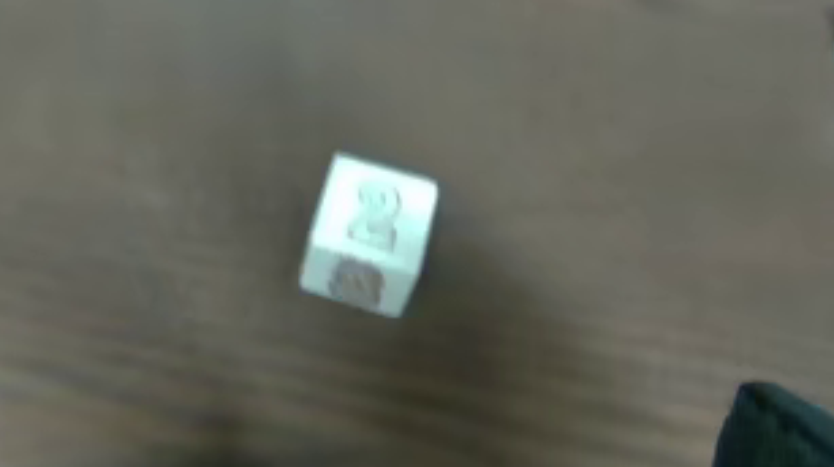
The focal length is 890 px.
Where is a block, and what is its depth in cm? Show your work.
Position in the image: (381, 202)
Edges: (351, 303), (388, 170)
Span in the image = sqrt((388 - 351)**2 + (303 - 170)**2) = 138 px
Real span ~ 3.9 cm
Depth = focal length * real span / span in the image = 890 * 3.9 / 138 = 25.2 cm
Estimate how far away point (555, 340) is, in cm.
25.7
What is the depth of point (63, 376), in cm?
23.6
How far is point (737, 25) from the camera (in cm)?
34.0
